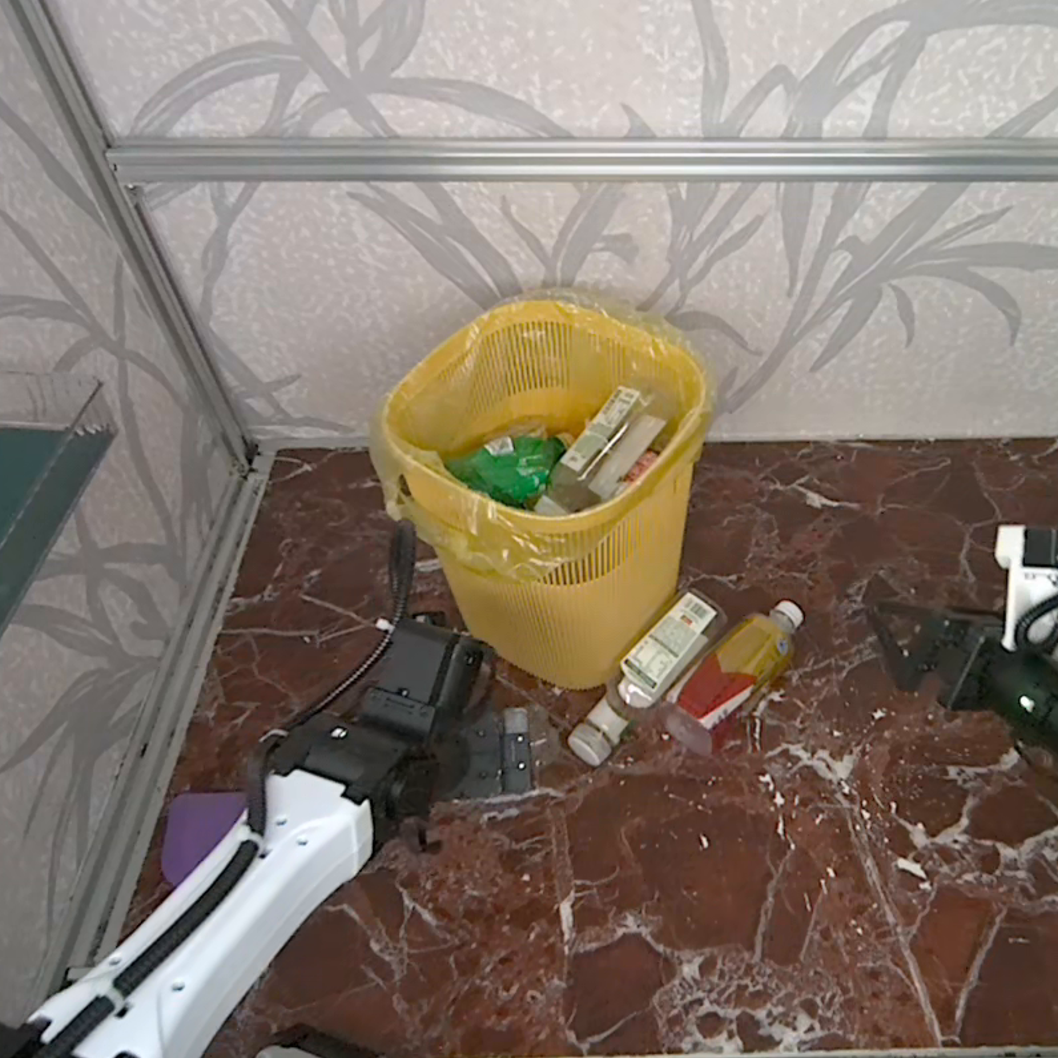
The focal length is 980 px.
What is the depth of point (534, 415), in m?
1.012
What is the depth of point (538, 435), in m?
0.975
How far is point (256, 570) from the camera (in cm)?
111.7
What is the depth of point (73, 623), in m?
0.944
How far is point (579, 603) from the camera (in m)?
0.870
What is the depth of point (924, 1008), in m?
0.817
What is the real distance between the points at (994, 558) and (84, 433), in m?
0.697
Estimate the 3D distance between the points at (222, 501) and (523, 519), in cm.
65.3
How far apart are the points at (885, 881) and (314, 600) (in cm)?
66.6
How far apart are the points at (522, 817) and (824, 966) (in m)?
0.303
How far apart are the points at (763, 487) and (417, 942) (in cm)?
62.9
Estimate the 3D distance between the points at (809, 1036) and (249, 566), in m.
0.765
